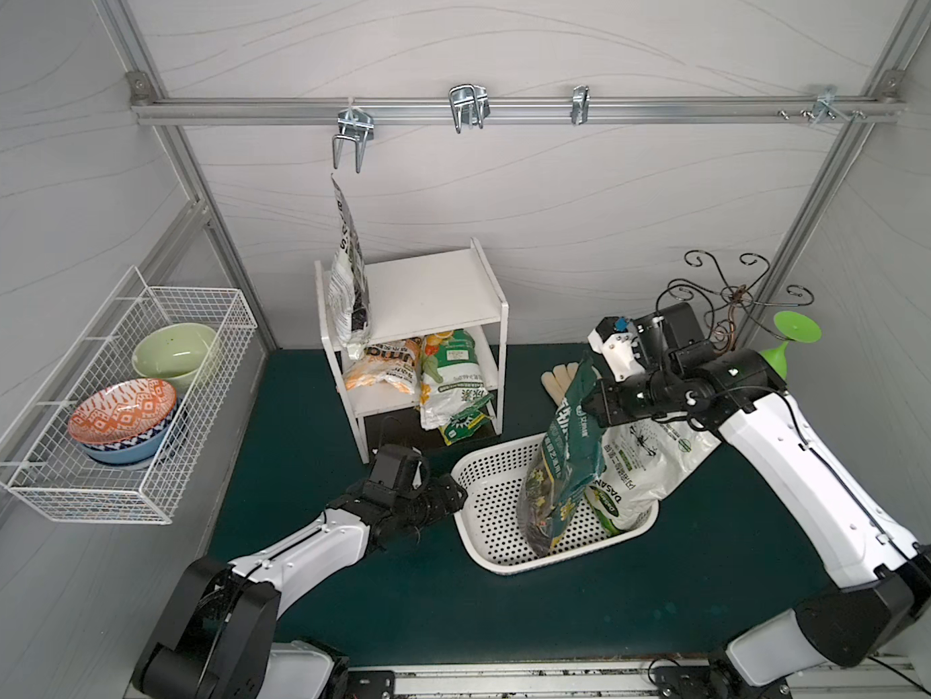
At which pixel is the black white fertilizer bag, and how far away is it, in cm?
(349, 310), 68.8 cm
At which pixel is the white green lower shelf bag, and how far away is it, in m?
(452, 381), 0.889 m
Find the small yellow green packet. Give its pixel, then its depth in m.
(457, 429), 1.025 m
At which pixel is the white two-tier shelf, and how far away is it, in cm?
(437, 293), 88.8 cm
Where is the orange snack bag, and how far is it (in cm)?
(398, 364), 86.1 cm
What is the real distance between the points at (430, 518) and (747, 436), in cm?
49.4
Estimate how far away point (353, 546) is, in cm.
59.8
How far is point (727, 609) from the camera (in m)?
0.836
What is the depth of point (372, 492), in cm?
69.9
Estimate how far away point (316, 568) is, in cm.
53.3
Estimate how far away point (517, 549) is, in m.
0.900
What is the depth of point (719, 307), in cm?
85.6
